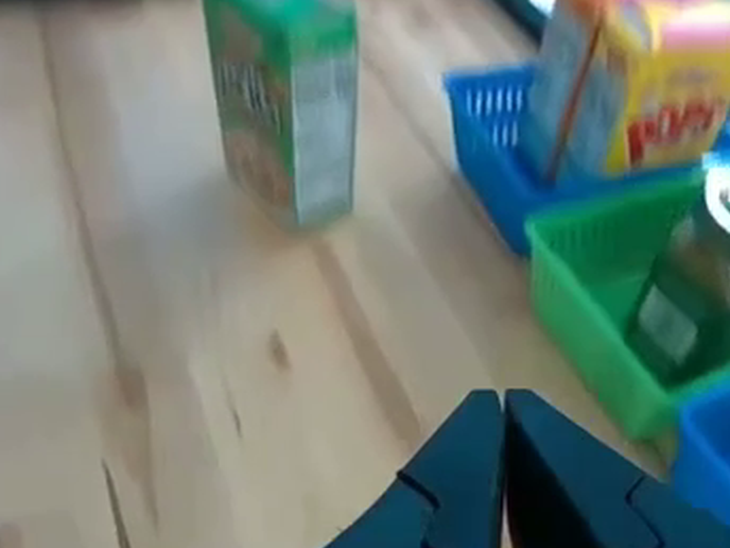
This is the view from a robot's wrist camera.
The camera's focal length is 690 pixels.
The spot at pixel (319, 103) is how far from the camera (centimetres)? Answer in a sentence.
The spot at pixel (319, 103) is at a depth of 34.3 cm.
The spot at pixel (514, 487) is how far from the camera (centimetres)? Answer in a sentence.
The spot at pixel (514, 487) is at a depth of 8.7 cm.
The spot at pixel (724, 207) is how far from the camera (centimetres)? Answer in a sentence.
The spot at pixel (724, 207) is at a depth of 26.0 cm.
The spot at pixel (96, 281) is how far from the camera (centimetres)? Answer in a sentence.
The spot at pixel (96, 281) is at a depth of 36.8 cm.
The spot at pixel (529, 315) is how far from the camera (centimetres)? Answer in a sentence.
The spot at pixel (529, 315) is at a depth of 36.2 cm.
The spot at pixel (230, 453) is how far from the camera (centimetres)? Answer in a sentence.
The spot at pixel (230, 453) is at a depth of 30.4 cm.
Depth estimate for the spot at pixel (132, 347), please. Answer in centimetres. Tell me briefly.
The depth of the spot at pixel (132, 347) is 34.0 cm.
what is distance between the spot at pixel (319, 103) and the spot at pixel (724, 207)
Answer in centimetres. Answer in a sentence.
As the crow flies, the spot at pixel (319, 103) to the spot at pixel (724, 207) is 19.1 cm.
